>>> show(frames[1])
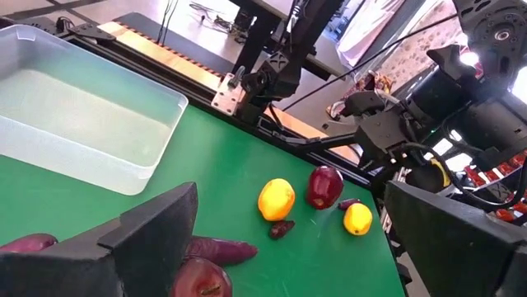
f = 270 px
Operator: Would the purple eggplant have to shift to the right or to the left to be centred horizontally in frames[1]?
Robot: right
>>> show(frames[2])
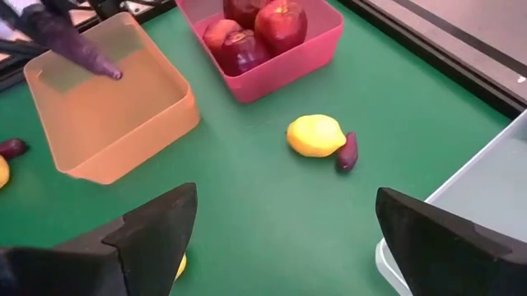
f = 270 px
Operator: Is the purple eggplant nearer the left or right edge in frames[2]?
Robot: right
